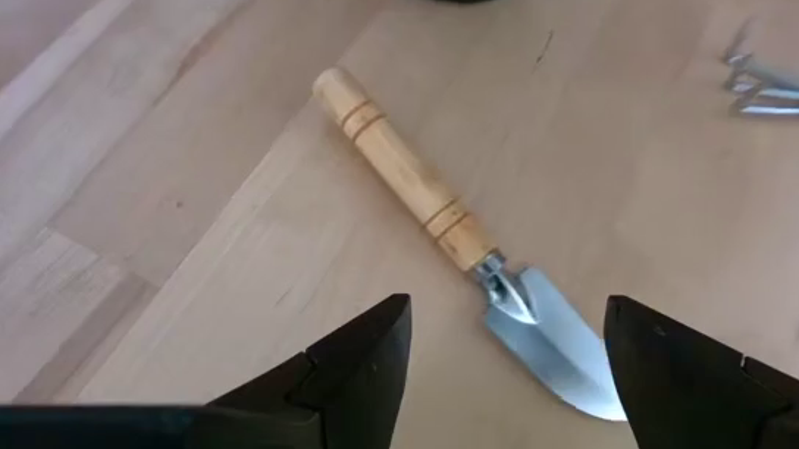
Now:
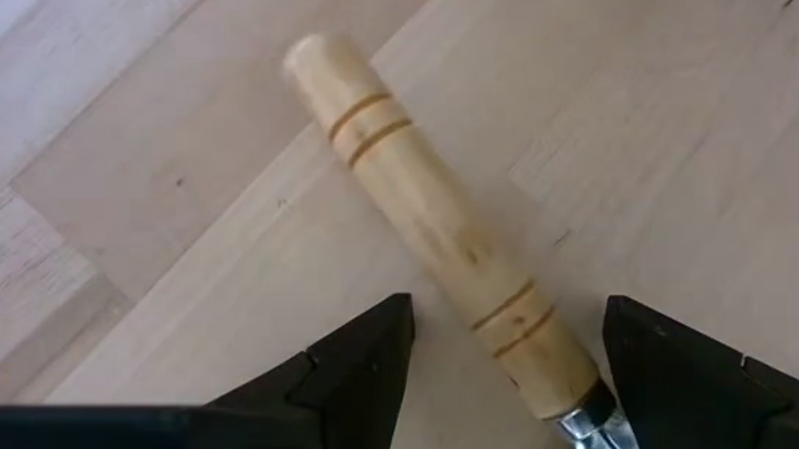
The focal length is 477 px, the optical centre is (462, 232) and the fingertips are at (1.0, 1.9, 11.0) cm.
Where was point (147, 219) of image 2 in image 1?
[159, 231]
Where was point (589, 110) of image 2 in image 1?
[440, 127]
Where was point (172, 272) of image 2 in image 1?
[184, 263]
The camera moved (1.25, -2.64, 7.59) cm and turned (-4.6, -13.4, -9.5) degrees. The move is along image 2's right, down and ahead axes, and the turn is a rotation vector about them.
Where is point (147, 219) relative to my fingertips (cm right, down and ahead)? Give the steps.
Same point in image 1: (159, 231)
Lens distortion: small
Without the rotation = (159, 231) rotated by (4.6, 13.4, 9.5) degrees = (302, 158)
Parallax in x = 302 - 147 = 155 px
Pixels from centre = 302 - 462 = -160 px
Depth = (focal length * move right - pixels from centre * move ahead) / parallax = (477 * 1.25 - (-160) * 7.59) / 155 = (596.25 - (-1214.4)) / 155 = 1810.65 / 155 = 11.7 cm
Right of the camera = (x - centre x) * depth / focal length = (147 - 462) * 11.7 / 477 = -7.7 cm
Down from the camera = (y - centre y) * depth / focal length = (219 - 232) * 11.7 / 477 = -0.3 cm
Offset = (right, down, depth) - fingertips = (-7.7, -0.3, 11.7) - (1.0, 1.9, 11.0) = (-8.7, -2.2, 0.7) cm
Between the fingers? no
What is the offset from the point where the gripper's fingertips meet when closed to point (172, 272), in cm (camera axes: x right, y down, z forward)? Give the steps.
Same point in image 1: (184, 263)
Lens distortion: small
Without the rotation = (184, 263) rotated by (4.6, 13.4, 9.5) degrees = (319, 190)
Parallax in x = 319 - 172 = 147 px
Pixels from centre = 319 - 462 = -143 px
Depth = (focal length * move right - pixels from centre * move ahead) / parallax = (477 * 1.25 - (-143) * 7.59) / 147 = (596.25 - (-1085.37)) / 147 = 1681.62 / 147 = 11.4 cm
Right of the camera = (x - centre x) * depth / focal length = (172 - 462) * 11.4 / 477 = -6.9 cm
Down from the camera = (y - centre y) * depth / focal length = (272 - 232) * 11.4 / 477 = 1.0 cm
Offset = (right, down, depth) - fingertips = (-6.9, 1.0, 11.4) - (1.0, 1.9, 11.0) = (-7.9, -0.9, 0.4) cm
Between the fingers? no
